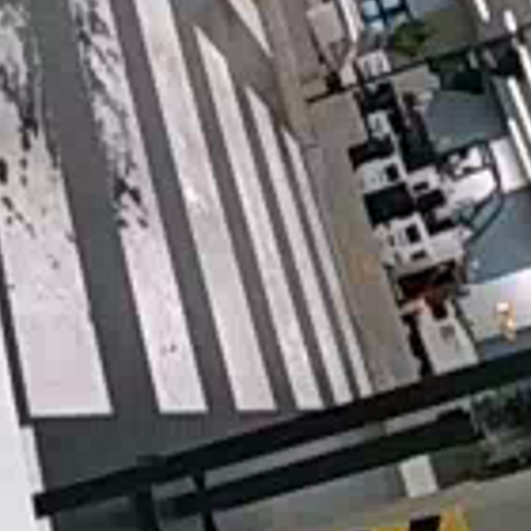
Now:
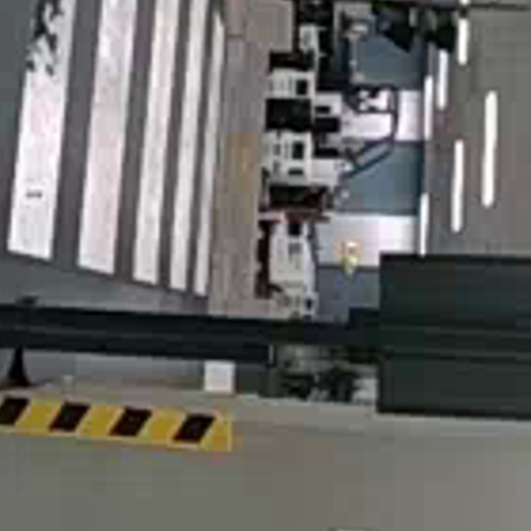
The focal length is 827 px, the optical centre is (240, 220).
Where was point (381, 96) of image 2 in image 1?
[472, 155]
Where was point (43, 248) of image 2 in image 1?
[196, 401]
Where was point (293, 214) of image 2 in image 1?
[432, 297]
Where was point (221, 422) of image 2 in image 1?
[450, 518]
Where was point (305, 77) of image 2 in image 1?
[391, 162]
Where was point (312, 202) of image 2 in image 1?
[446, 280]
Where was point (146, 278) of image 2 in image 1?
[310, 405]
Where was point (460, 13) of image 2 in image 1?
[516, 40]
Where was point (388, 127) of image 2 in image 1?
[491, 181]
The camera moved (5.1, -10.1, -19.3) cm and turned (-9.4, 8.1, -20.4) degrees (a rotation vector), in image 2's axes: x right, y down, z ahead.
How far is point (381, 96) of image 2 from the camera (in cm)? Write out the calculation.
Match in image 1: (472, 155)
Lens distortion: small
Without the rotation = (472, 155) rotated by (9.4, -8.1, 20.4) degrees = (387, 87)
Shift in y = 87 - 96 = -9 px, too small to triangulate
Estimated depth ≈ 825.2 cm
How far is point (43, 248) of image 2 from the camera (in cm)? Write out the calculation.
Match in image 1: (196, 401)
Lens distortion: small
Without the rotation = (196, 401) rotated by (9.4, -8.1, 20.4) degrees = (44, 220)
Shift in y = 220 - 248 = -28 px
Pixels from centre = 220 - 220 = 0 px
Depth = (focal length * move down - pixels from centre * move ahead) / shift = (827 * (-10.1) - 0 * (-19.3)) / (-28) = (-8352.7 - 0) / (-28) = -8352.7 / (-28) = 298.3 cm
